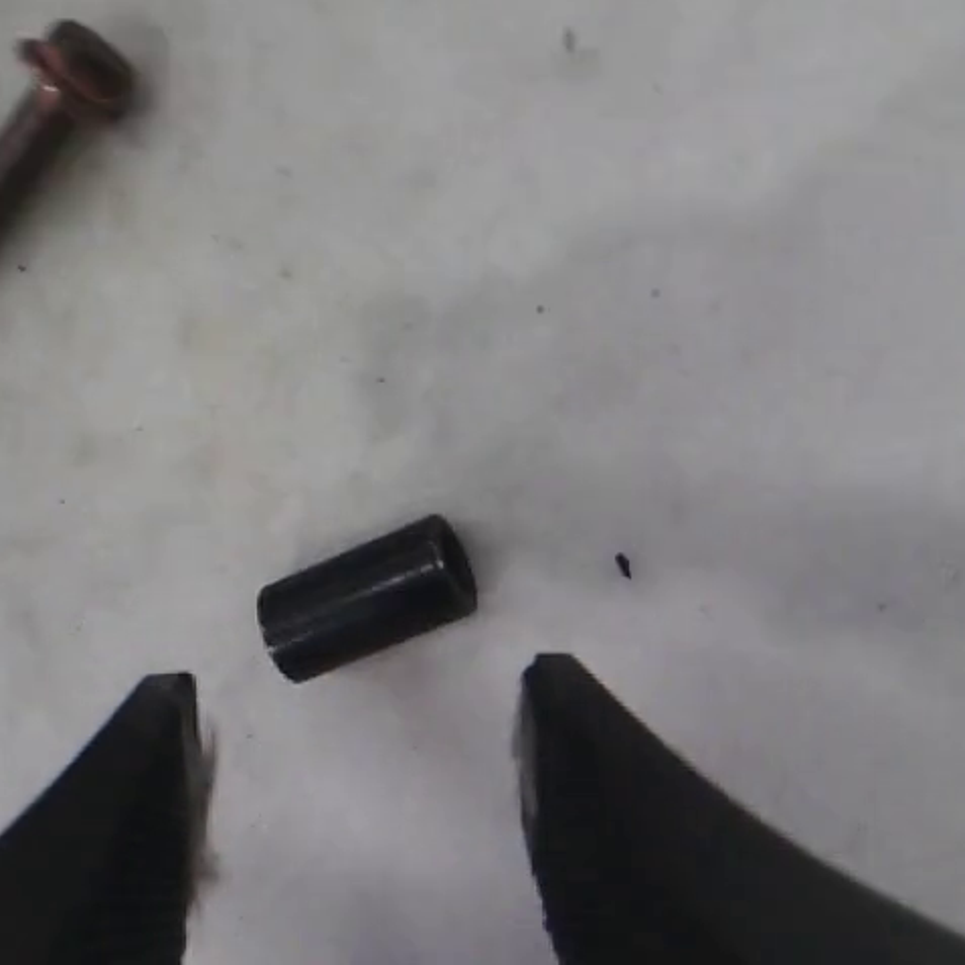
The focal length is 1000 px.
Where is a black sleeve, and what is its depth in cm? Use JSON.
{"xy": [369, 595], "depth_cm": 14.6}
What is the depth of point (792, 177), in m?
0.135
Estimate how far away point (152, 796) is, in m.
0.100
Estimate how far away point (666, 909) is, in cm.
7.7
